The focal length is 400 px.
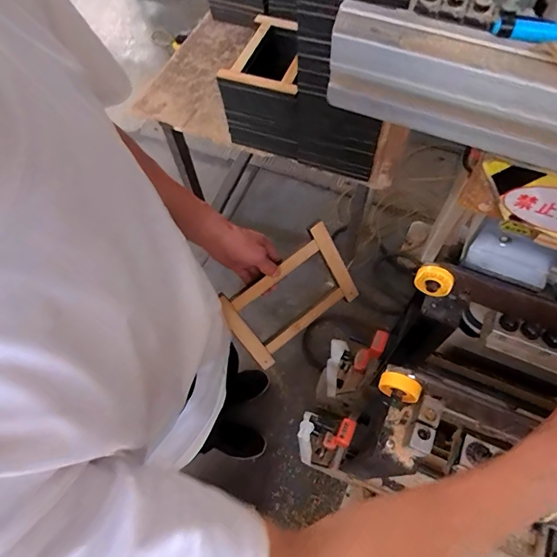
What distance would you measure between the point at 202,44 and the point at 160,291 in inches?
50.33

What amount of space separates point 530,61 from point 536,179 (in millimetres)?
112

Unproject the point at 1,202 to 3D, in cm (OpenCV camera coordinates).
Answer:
(-12.2, -3.3, 18.0)

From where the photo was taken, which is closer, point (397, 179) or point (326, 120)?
point (326, 120)

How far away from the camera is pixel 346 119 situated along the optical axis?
0.88 m

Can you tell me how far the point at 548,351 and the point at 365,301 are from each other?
1.08 m

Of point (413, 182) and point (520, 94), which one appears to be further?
point (413, 182)

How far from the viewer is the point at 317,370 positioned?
5.098 feet

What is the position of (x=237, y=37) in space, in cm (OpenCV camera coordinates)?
(-13.7, -80.4, 138.3)

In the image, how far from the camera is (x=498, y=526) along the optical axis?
0.908ft

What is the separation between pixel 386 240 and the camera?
1.79 m

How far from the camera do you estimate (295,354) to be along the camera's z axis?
159.2 cm

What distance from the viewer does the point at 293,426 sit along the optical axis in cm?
133.9

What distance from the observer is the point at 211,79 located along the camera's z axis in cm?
128.9

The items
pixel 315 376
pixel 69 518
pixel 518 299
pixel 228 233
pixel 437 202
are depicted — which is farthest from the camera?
pixel 437 202

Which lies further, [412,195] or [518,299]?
[412,195]

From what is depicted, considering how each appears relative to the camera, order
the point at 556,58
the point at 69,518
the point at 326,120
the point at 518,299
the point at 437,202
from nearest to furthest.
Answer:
the point at 69,518 → the point at 556,58 → the point at 518,299 → the point at 326,120 → the point at 437,202

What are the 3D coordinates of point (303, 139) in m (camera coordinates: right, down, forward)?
(0.062, -0.336, 0.984)

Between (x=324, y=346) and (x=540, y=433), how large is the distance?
1.22m

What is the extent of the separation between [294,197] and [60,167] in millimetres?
1938

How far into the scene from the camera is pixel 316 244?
711 millimetres

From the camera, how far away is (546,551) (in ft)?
2.33

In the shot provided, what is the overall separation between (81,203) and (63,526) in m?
0.17
